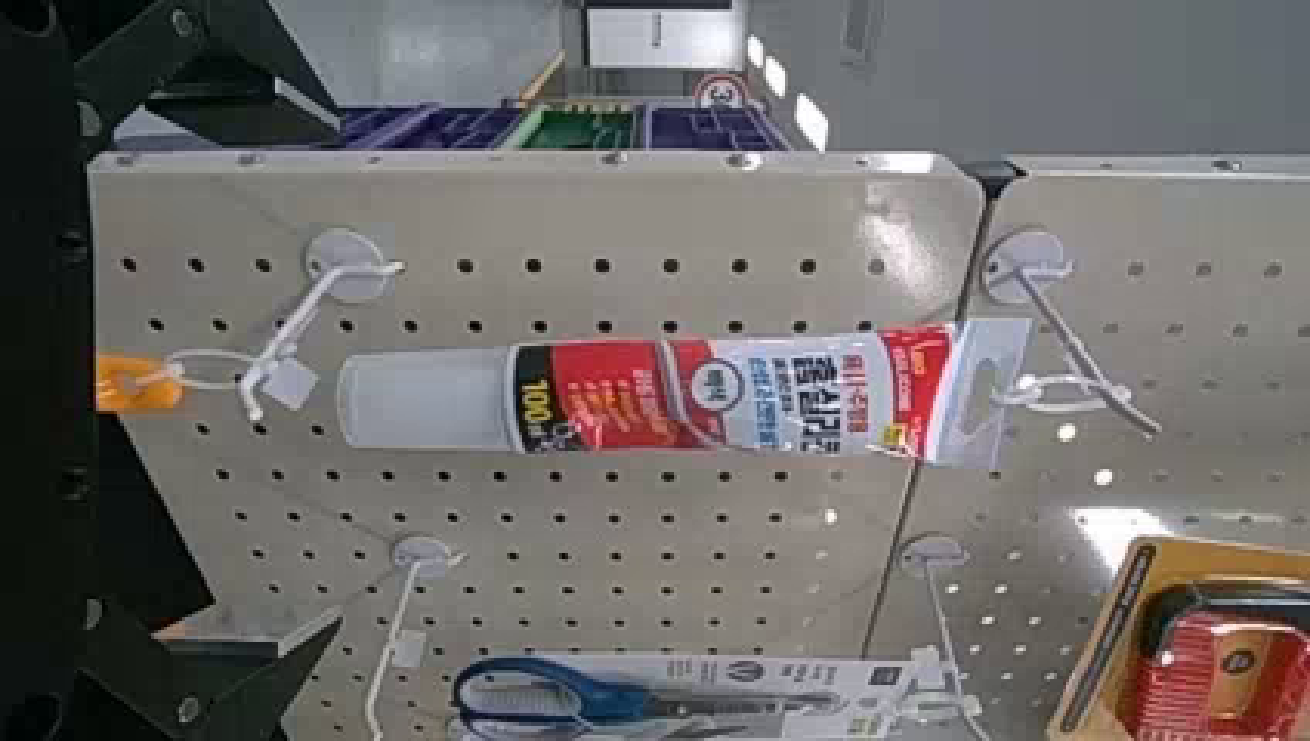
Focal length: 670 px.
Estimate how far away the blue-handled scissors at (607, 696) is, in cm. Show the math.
Physical span ≈ 17.0 cm
Edges: (455, 696), (832, 696)
Apparent span = 832 − 455 = 377 px
Distance from the camera = focal length × physical span ÷ apparent span = 670 × 17.0 ÷ 377 = 30.2 cm
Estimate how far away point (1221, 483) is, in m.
0.348
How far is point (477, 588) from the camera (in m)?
0.391
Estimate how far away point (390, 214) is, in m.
0.271
